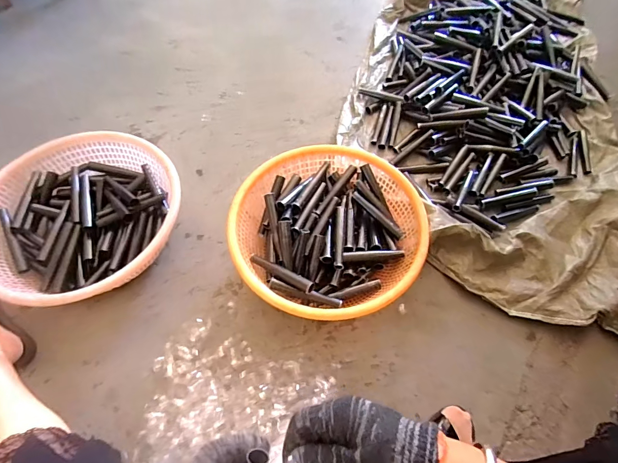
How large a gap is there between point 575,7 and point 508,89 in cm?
57.5

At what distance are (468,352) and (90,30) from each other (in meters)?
1.476

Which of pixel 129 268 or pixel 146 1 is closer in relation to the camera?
pixel 129 268

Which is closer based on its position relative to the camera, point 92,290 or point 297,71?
point 92,290

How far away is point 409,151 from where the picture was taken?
92.1cm

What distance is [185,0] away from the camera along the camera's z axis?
1369 millimetres

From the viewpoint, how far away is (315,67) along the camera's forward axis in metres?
1.145

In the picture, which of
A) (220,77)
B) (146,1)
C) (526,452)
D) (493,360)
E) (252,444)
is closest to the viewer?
(252,444)

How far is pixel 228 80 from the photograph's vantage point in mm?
1109

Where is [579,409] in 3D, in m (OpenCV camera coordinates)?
(0.527, 0.345, 0.662)

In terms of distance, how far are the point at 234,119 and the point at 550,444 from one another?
3.460 ft

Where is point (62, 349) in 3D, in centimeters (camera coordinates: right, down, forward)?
(-49.1, 23.7, 73.9)

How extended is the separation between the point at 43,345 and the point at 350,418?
0.740 m

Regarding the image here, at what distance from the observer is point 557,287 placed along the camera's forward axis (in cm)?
75.1

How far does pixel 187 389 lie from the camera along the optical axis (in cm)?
67.3

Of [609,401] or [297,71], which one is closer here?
[609,401]

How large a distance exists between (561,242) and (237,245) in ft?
2.463

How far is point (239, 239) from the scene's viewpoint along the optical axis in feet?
2.438

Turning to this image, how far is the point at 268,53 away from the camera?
1173mm

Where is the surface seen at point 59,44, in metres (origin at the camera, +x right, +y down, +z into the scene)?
(-0.784, -0.591, 1.167)

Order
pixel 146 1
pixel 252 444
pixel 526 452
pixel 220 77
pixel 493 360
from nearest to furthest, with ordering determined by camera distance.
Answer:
pixel 252 444 → pixel 526 452 → pixel 493 360 → pixel 220 77 → pixel 146 1

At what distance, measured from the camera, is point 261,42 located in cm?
121.8

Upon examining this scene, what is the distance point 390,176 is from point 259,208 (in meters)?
0.309
